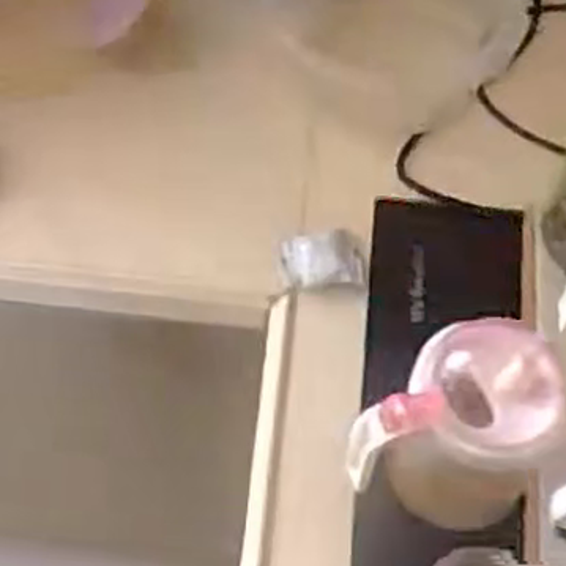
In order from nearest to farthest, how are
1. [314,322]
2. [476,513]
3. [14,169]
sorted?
[476,513]
[314,322]
[14,169]

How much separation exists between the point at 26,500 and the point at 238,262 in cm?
31.6

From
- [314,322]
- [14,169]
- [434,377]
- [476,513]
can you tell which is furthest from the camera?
[14,169]

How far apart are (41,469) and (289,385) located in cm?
28.4

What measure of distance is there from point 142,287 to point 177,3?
0.252 meters

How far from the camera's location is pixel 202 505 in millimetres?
926

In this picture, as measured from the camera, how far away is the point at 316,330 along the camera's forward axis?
2.457 ft

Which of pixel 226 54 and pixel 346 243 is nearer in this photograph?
pixel 346 243

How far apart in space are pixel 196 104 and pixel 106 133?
2.99 inches

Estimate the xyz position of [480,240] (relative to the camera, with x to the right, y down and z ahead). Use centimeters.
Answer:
(14.1, -3.1, 79.1)

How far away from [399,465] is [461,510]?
1.77 inches

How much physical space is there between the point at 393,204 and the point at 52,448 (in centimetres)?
36.2

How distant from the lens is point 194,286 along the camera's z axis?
76.3cm

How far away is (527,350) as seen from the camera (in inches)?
23.08

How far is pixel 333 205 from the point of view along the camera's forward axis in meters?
0.803

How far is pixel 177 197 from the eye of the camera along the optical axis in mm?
824

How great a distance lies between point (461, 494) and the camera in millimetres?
663

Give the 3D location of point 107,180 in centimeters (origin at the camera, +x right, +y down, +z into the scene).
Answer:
(-13.8, -8.1, 83.0)

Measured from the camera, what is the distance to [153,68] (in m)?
0.858

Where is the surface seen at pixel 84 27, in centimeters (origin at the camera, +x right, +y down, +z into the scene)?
(-16.0, -20.6, 84.0)

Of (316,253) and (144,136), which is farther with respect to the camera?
(144,136)

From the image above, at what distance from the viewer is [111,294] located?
77.0 centimetres
